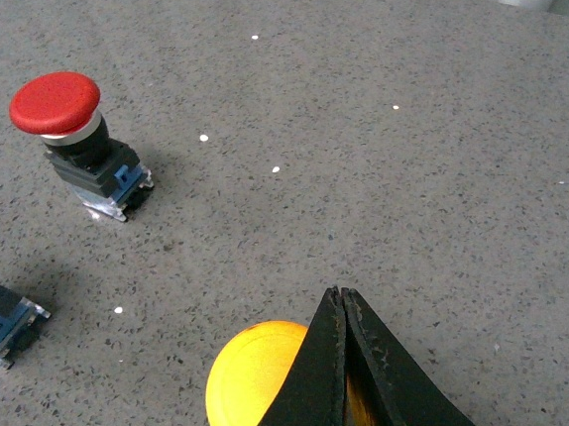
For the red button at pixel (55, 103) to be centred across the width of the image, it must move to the right.
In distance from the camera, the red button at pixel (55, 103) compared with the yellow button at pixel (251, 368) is farther.
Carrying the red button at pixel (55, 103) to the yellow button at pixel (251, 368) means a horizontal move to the right in the frame.
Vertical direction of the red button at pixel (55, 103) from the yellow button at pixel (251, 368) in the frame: up
